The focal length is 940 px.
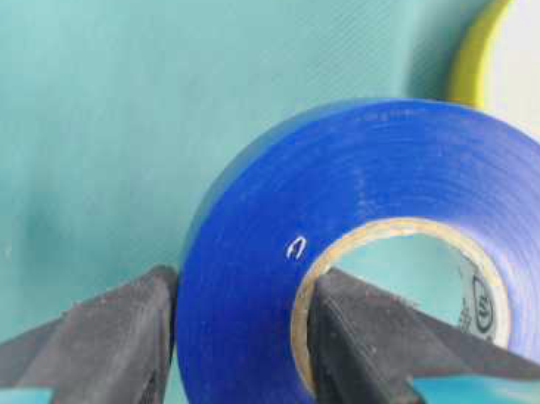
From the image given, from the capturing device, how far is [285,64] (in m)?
0.24

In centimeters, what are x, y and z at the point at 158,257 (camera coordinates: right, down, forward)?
(-2.7, 1.3, 22.8)

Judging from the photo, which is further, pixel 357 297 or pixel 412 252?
pixel 412 252

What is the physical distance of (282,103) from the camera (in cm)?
23.6

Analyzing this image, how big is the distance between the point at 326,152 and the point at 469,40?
0.12m

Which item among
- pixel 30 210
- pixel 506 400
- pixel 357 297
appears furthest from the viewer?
pixel 30 210

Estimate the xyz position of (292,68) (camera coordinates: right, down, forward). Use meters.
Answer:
(0.006, -0.033, 0.237)

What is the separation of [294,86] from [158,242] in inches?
2.03

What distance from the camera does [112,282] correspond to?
225 millimetres

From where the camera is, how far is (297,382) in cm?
14.3

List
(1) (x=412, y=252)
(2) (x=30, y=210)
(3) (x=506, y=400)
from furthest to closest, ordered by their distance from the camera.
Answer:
(1) (x=412, y=252) → (2) (x=30, y=210) → (3) (x=506, y=400)

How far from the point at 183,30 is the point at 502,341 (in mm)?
122

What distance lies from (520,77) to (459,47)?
0.02 meters

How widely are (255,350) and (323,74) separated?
11.2 centimetres

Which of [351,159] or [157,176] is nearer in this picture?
[351,159]

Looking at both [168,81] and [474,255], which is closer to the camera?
[474,255]

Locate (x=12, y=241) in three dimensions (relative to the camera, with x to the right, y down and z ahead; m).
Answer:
(-0.061, 0.009, 0.220)

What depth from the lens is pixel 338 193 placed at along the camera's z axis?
0.14 metres

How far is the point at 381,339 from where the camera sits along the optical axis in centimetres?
10.9

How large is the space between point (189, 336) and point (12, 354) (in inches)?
1.40

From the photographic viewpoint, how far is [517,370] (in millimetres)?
104

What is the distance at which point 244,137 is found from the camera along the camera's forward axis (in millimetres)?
234

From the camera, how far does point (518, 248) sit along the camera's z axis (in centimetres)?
14.2
